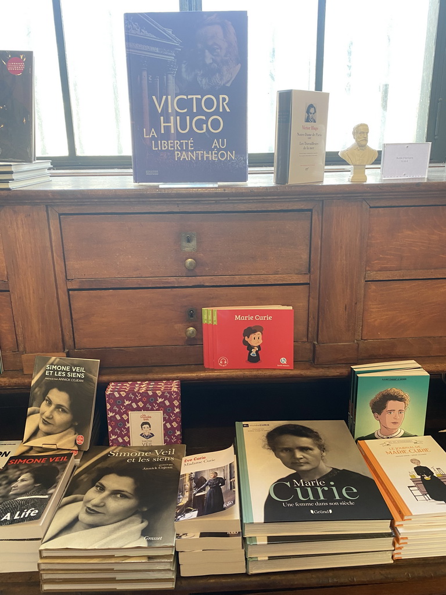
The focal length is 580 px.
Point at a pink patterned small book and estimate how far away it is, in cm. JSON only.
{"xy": [144, 413], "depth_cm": 109.0}
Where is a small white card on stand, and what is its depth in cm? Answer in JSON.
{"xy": [405, 160], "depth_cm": 109.5}
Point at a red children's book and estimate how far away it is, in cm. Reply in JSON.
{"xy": [250, 338], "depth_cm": 108.5}
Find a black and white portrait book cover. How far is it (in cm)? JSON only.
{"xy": [304, 473], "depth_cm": 101.1}
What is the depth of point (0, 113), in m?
1.06
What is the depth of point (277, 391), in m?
1.36
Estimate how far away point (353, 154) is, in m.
1.07
